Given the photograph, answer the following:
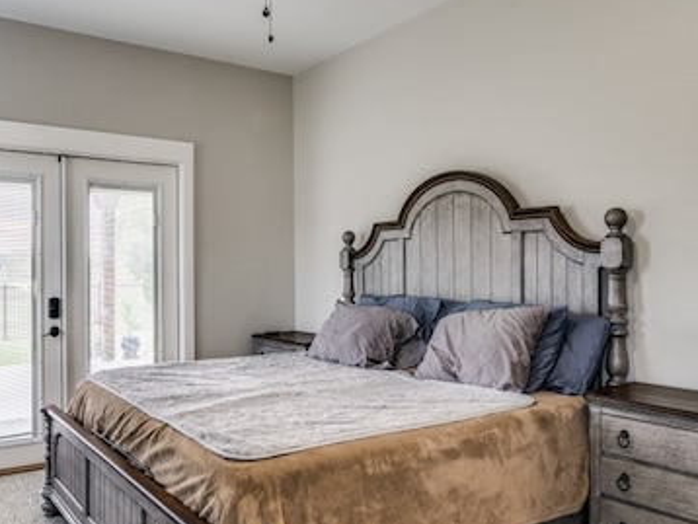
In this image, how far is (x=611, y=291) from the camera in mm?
3001

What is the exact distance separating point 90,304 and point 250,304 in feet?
4.15

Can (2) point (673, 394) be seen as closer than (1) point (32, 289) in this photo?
Yes

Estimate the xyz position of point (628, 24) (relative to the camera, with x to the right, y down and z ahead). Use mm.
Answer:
(1252, -1084, 3068)

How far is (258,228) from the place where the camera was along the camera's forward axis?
4.90 meters

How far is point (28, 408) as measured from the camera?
375 cm

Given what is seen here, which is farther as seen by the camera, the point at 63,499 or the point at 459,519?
the point at 63,499

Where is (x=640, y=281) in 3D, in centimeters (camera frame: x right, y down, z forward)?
(129, 9, 302)

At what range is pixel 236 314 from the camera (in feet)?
15.6

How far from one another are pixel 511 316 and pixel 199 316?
2404 millimetres

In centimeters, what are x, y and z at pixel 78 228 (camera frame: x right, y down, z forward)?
(-183, -22, 398)

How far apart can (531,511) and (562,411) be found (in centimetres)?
43

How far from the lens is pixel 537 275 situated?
3.34 m

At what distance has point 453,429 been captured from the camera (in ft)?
7.40

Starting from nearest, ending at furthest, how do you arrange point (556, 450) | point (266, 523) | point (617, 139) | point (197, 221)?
1. point (266, 523)
2. point (556, 450)
3. point (617, 139)
4. point (197, 221)

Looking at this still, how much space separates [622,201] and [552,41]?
0.92 meters

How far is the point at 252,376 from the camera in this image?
308cm

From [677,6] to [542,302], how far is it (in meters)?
1.43

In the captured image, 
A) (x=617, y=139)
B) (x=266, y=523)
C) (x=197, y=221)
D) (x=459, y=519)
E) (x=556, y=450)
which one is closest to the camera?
(x=266, y=523)

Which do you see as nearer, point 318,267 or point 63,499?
point 63,499

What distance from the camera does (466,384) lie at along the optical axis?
299cm

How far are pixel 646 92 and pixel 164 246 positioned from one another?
3092 millimetres

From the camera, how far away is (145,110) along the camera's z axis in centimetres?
428
